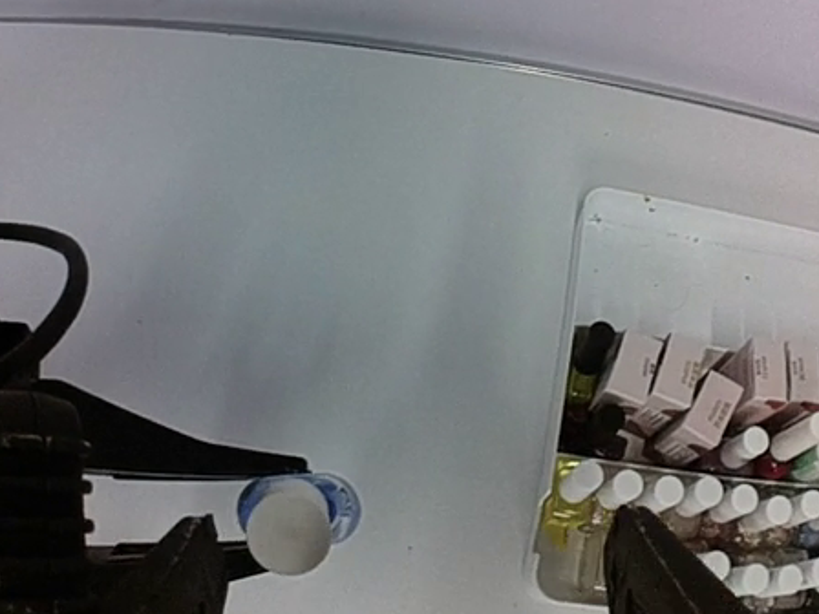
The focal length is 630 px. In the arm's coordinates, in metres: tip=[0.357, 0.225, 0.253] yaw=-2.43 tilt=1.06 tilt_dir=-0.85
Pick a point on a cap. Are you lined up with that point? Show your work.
Cap: pixel (287, 530)
Where the gripper would land if lowered straight down: (420, 594)
Gap right in the image ≈ -0.028 m
Gap up in the image ≈ 0.009 m
Image right, in the arm's axes = (cos(yaw), sin(yaw)) = (cos(-2.43), sin(-2.43)) = (-0.757, -0.653)
Image up, in the arm's axes = (-sin(yaw), cos(yaw)) = (0.653, -0.757)
Move = gap right · image right + gap up · image up = -0.028 · (-0.757, -0.653) + 0.009 · (0.653, -0.757) = (0.027, 0.011) m
New position = tip + move = (0.357, 0.225) + (0.027, 0.011) = (0.384, 0.236) m
Length of the move = √(0.027² + 0.011²) = 0.029 m
Lined up (within 0.02 m)? 0.029 ≥ 0.02, so no
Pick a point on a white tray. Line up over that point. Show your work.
White tray: pixel (660, 265)
Where the gripper would land if lowered straight down: (420, 594)
Gap right in the image ≈ 0.173 m
Gap up in the image ≈ 0.205 m
Image right, in the arm's axes = (cos(yaw), sin(yaw)) = (cos(-2.43), sin(-2.43)) = (-0.757, -0.653)
Image up, in the arm's axes = (-sin(yaw), cos(yaw)) = (0.653, -0.757)
Move = gap right · image right + gap up · image up = 0.173 · (-0.757, -0.653) + 0.205 · (0.653, -0.757) = (0.003, -0.268) m
New position = tip + move = (0.357, 0.225) + (0.003, -0.268) = (0.360, -0.043) m
Length of the move = √(0.003² + (-0.268)²) = 0.268 m
Lined up before the move (within 0.02 m)? 0.268 ≥ 0.02, so no
